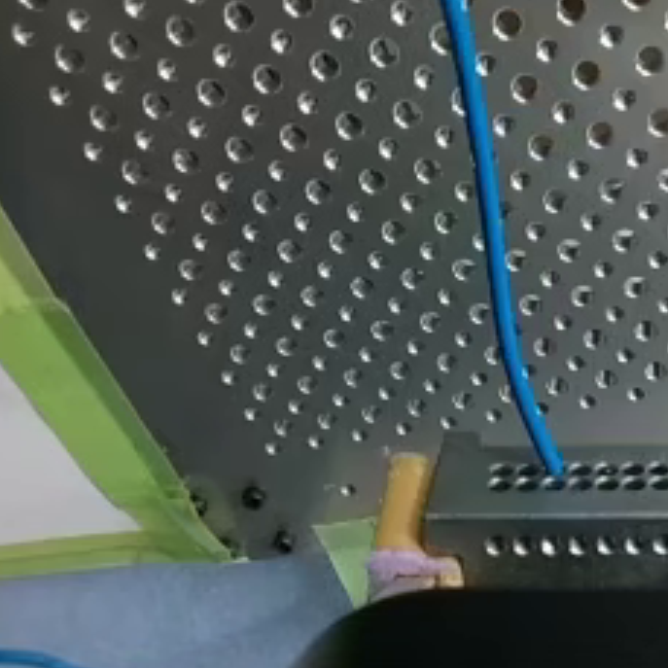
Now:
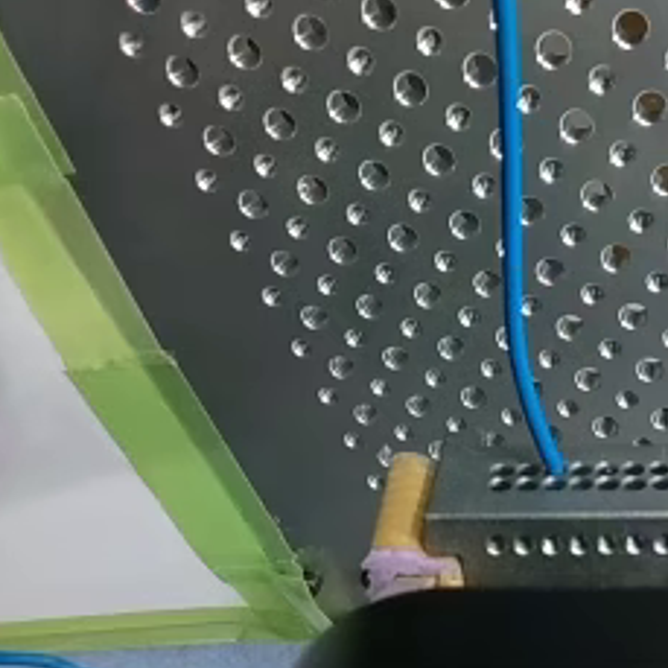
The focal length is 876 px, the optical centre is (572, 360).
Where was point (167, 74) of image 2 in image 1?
[57, 62]
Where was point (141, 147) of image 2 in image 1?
[35, 122]
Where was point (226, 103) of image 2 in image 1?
[109, 87]
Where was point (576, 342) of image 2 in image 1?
[420, 291]
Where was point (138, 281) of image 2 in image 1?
[33, 238]
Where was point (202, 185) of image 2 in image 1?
[90, 155]
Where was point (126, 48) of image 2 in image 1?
[22, 39]
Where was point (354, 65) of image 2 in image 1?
[221, 58]
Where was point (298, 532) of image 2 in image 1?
[185, 459]
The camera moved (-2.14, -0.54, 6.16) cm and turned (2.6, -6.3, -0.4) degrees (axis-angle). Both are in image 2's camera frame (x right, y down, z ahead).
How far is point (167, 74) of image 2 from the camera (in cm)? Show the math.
In image 1: (57, 62)
Lens distortion: small
With the camera's turn undone = (57, 62) rotated by (-2.6, 6.3, 0.4) degrees = (187, 118)
Parallax in y = 118 - 74 = 44 px
Pixels from centre = 118 - 360 = -242 px
Depth = (focal length · move down - pixels from centre · move ahead) / parallax = (876 · (-0.54) - (-242) · 6.16) / 44 = (-473.04 - (-1490.72)) / 44 = 1017.68 / 44 = 23.1 cm
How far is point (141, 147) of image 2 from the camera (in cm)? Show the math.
In image 1: (35, 122)
Lens distortion: small
With the camera's turn undone = (35, 122) rotated by (-2.6, 6.3, 0.4) degrees = (166, 173)
Parallax in y = 173 - 147 = 26 px
Pixels from centre = 173 - 360 = -187 px
Depth = (focal length · move down - pixels from centre · move ahead) / parallax = (876 · (-0.54) - (-187) · 6.16) / 26 = (-473.04 - (-1151.92)) / 26 = 678.88 / 26 = 26.1 cm
